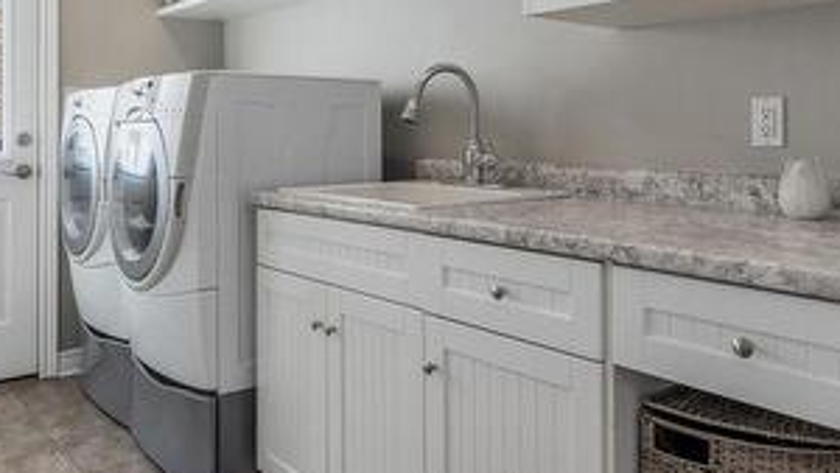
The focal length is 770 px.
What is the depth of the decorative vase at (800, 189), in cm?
155.0
